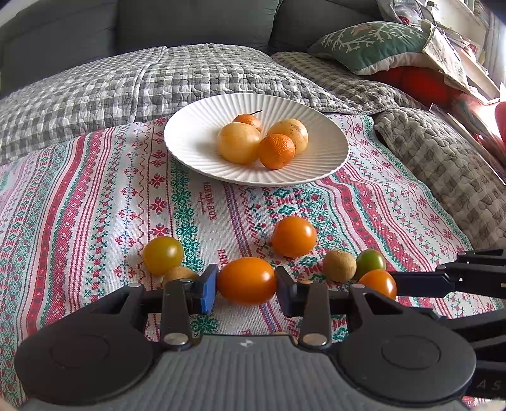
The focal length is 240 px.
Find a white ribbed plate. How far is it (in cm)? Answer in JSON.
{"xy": [190, 139], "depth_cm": 25.4}
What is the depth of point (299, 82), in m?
0.375
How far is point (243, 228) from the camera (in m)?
0.208
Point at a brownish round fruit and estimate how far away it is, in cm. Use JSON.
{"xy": [338, 266], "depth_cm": 16.7}
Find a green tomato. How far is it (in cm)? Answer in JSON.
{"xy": [371, 261], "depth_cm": 16.5}
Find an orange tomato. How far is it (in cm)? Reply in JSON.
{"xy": [247, 280], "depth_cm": 13.5}
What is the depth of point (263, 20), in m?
0.612
